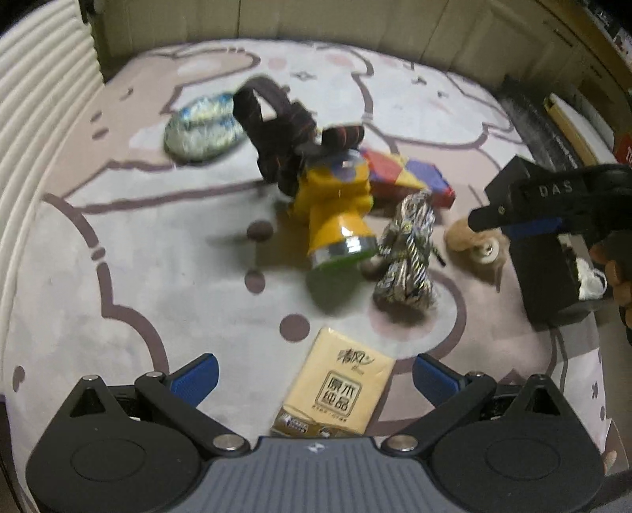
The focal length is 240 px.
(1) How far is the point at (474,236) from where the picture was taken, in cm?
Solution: The camera sees the point at (474,236) at a depth of 20.1 centimeters.
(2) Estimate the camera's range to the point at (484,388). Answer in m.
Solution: The point at (484,388) lies at roughly 0.067 meters from the camera.
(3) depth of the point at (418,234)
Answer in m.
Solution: The point at (418,234) is at a depth of 0.186 meters.
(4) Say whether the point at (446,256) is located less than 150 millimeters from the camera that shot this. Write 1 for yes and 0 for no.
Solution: 0
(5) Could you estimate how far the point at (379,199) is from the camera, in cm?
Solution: Measured from the camera, the point at (379,199) is 21.7 centimeters away.
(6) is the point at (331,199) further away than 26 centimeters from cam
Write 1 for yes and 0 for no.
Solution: 0
